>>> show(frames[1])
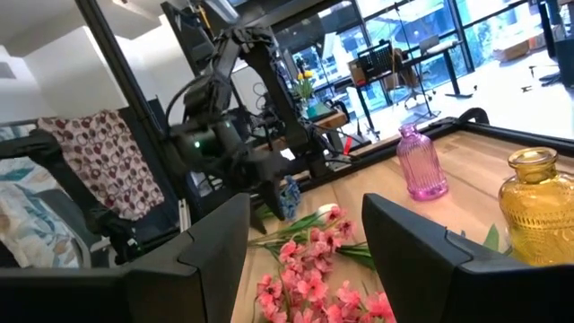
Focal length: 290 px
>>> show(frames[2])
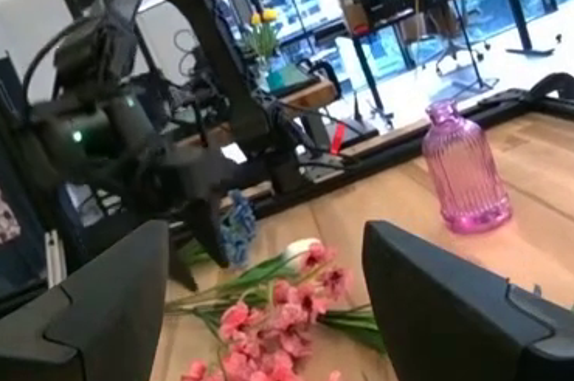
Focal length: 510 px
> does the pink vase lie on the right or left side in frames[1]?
right
